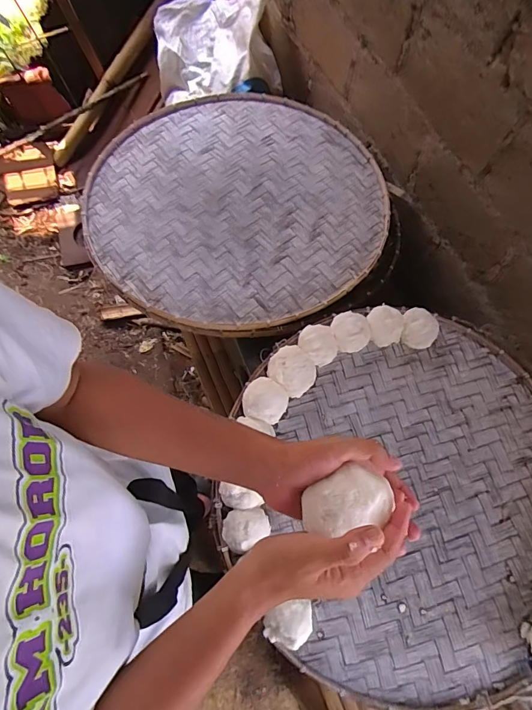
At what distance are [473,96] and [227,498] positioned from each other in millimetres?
872

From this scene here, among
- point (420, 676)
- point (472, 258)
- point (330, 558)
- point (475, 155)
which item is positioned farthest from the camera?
point (472, 258)

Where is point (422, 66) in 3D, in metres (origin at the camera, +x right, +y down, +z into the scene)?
(0.327, -0.604, 0.866)

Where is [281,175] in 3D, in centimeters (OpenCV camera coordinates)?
(3.7, -43.7, 100.6)

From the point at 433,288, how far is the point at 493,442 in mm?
457

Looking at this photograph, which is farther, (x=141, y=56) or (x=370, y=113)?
(x=141, y=56)

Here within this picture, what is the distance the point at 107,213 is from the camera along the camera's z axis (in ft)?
3.080

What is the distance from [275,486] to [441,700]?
0.601 meters

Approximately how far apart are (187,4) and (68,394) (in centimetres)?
137.7

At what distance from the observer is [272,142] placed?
3.456ft

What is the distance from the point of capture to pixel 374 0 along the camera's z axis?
87.9 centimetres

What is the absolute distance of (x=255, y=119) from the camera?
108.6 cm

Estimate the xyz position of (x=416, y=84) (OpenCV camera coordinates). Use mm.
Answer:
(326, -586, 896)

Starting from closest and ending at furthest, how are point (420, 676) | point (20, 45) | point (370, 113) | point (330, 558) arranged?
point (330, 558) → point (420, 676) → point (370, 113) → point (20, 45)

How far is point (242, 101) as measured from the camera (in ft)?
3.692

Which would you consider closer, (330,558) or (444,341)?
(330,558)

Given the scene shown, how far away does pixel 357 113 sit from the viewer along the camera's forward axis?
1.104 m

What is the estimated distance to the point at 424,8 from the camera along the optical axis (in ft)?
2.603

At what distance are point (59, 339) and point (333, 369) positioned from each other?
0.578 meters

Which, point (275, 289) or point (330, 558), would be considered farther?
point (275, 289)

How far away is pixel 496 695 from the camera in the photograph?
68.6 centimetres

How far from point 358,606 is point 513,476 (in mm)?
393

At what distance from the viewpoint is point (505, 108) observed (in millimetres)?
723
